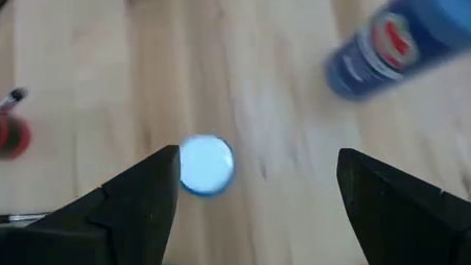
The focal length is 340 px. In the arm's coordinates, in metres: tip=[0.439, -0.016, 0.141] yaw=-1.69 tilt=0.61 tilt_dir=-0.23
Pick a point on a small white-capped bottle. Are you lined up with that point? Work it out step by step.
Small white-capped bottle: at (206, 164)
Where the gripper would land, going straight down: (228, 176)
Error right in the image ~ -0.017 m
Error up in the image ~ 0.002 m
Image right, in the arm's axes = (cos(yaw), sin(yaw)) = (cos(-1.69), sin(-1.69)) = (-0.119, -0.993)
Image up, in the arm's axes = (-sin(yaw), cos(yaw)) = (0.993, -0.119)
Move = error right * image right + error up * image up = -0.017 * (-0.119, -0.993) + 0.002 * (0.993, -0.119) = (0.004, 0.017) m
New position = tip + move = (0.439, -0.016) + (0.004, 0.017) = (0.443, 0.001) m
Length of the move = sqrt(0.004**2 + 0.017**2) = 0.017 m
Lined up (within 0.02 m)? 0.017 < 0.02, so yes
